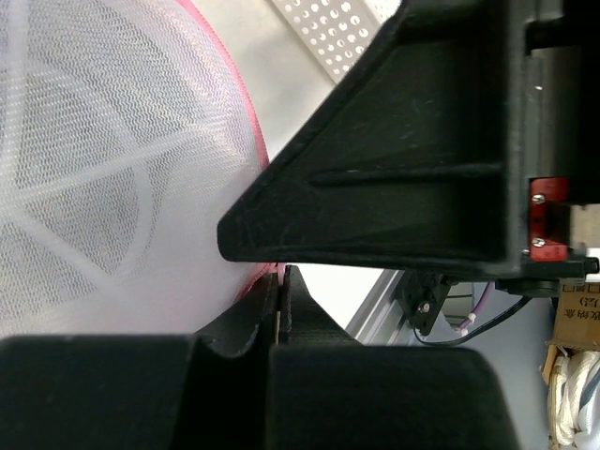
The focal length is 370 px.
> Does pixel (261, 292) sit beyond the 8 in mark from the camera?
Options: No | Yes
No
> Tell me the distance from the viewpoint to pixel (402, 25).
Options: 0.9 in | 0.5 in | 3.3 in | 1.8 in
3.3 in
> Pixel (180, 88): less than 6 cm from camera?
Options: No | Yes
No
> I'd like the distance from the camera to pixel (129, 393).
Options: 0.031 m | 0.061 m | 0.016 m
0.031 m
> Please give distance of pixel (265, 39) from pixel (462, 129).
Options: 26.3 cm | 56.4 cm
26.3 cm
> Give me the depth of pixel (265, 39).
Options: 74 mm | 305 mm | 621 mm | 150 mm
305 mm
